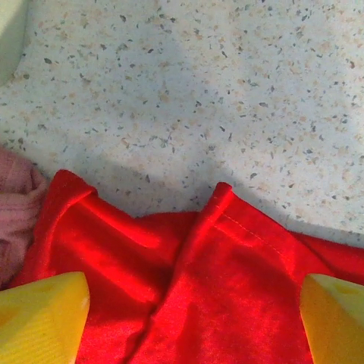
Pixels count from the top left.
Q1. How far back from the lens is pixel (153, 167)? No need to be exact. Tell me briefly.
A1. 16 cm or so.

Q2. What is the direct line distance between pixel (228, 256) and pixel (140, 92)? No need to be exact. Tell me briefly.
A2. 10 cm or so.

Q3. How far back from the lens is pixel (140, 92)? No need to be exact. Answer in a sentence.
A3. The depth is 16 cm.

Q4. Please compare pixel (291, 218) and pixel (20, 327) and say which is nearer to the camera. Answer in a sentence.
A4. Pixel (20, 327) is nearer the lens.

